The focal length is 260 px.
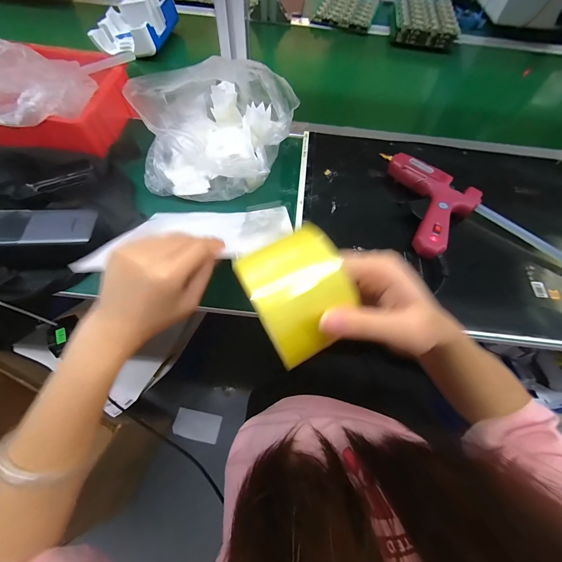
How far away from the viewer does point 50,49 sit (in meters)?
0.416

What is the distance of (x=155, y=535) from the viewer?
2.602ft

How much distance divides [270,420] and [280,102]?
484 mm

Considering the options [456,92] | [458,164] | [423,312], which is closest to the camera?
[423,312]

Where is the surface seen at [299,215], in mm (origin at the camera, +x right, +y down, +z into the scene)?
(29, -101, 403)

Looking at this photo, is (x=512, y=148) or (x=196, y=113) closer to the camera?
(x=196, y=113)

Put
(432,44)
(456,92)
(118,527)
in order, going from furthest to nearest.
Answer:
(456,92)
(118,527)
(432,44)

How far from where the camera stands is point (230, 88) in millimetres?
392

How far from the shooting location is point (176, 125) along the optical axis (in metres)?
0.371

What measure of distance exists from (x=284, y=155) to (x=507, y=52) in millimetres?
786

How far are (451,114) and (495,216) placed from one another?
2.636 ft

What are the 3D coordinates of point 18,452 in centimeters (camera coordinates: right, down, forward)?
(-18.8, 12.3, 18.7)

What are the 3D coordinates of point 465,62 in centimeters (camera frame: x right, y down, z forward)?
(58.6, -69.5, 83.4)

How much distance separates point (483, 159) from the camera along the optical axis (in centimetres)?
47.9

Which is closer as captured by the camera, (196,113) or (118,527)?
(196,113)

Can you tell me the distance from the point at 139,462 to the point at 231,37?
3.603 feet

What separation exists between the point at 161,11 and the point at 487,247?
832 millimetres

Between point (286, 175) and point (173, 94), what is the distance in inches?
7.84

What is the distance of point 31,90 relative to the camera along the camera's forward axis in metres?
0.341

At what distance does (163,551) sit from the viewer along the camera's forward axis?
2.581ft

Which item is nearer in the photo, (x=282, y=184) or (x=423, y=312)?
(x=423, y=312)

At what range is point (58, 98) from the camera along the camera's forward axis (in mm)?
368

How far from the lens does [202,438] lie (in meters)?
0.903
